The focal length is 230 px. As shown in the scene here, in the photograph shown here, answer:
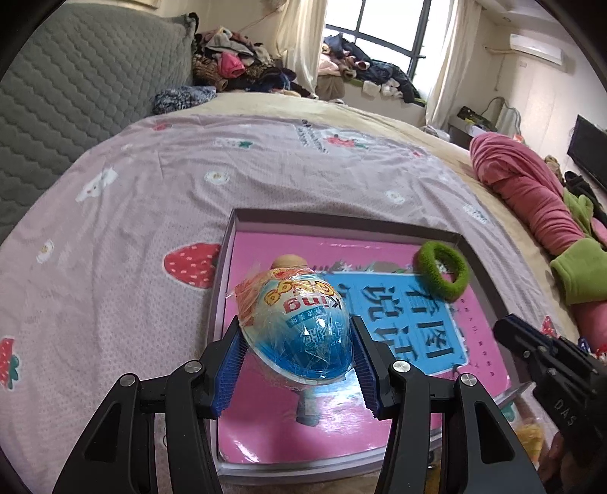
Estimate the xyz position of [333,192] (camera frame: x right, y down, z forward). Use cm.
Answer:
(4.8, -9.6, 32.0)

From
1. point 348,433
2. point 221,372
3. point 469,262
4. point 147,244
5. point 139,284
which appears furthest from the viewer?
point 469,262

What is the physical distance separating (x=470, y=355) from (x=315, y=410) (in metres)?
0.168

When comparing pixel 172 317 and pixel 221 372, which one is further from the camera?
pixel 172 317

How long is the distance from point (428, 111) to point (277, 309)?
299.8 cm

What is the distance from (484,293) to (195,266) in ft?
1.093

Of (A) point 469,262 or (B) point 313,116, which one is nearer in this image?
(A) point 469,262

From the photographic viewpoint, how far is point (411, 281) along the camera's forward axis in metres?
0.235

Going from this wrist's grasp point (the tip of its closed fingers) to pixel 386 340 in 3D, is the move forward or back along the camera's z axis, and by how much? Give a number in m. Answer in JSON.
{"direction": "forward", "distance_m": 0.052}

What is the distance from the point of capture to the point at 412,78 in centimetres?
224.5

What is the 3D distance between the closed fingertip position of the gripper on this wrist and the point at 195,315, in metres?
0.094

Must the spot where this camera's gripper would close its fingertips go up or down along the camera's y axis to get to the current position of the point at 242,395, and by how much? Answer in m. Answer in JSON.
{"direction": "down", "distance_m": 0.056}

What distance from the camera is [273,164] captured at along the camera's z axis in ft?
1.141

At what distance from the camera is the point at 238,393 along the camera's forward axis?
5.38 inches

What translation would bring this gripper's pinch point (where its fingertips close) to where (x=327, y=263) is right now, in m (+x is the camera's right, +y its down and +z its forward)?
(0.028, -0.032, 0.102)

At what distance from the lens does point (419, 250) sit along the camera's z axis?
254 millimetres

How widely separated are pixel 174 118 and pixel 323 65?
6.695 feet

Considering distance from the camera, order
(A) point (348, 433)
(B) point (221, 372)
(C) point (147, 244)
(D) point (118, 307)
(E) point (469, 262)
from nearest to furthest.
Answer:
(B) point (221, 372) < (A) point (348, 433) < (D) point (118, 307) < (C) point (147, 244) < (E) point (469, 262)

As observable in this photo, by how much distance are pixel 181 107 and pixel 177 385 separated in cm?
101.7

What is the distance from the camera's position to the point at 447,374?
0.164m

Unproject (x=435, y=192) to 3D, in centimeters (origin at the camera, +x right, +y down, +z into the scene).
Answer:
(26.7, -13.4, 39.2)

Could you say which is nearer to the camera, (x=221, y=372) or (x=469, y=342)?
(x=221, y=372)

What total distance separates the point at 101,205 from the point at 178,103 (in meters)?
0.757

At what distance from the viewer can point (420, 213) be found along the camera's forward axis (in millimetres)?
326

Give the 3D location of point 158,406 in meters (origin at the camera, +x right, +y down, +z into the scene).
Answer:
(-0.049, 0.050, 0.059)

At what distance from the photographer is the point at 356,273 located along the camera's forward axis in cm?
23.0

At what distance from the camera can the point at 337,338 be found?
3.51 inches
